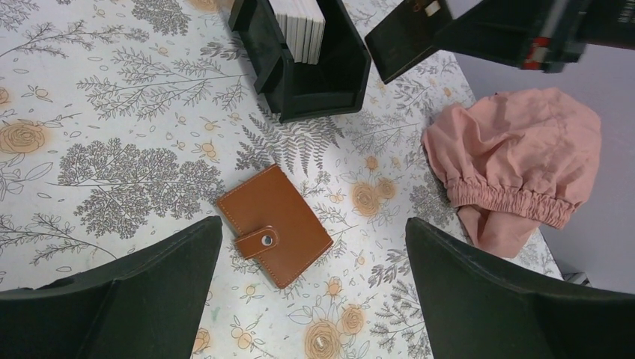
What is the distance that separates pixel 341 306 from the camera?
1.096 ft

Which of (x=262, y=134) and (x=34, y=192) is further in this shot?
(x=262, y=134)

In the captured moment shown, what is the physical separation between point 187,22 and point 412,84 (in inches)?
14.13

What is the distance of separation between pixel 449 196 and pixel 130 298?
0.454 meters

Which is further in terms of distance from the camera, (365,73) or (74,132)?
(365,73)

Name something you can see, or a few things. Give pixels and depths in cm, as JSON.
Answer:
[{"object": "credit cards", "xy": [300, 26], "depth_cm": 35.6}, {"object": "pink cloth", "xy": [517, 149], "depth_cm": 44.9}, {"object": "black box", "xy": [314, 96], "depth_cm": 36.1}, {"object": "card holder", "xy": [275, 224], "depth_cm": 31.4}]

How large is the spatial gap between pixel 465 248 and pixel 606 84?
2.052 feet

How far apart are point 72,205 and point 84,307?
0.785 ft

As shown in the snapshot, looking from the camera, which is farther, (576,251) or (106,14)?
(576,251)

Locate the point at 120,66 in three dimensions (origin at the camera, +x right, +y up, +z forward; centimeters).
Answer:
(-19.2, 11.2, 30.8)

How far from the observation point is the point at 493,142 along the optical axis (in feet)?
1.506

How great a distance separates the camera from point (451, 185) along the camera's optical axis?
1.514ft

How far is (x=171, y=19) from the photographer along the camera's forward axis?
35.5cm

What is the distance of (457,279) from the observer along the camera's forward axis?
0.316 feet

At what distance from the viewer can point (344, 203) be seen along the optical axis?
384 mm

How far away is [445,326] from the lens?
0.105 m

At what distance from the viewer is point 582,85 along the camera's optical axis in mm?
548

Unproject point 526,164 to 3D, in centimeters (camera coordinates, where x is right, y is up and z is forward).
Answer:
(29.5, 2.6, 45.5)
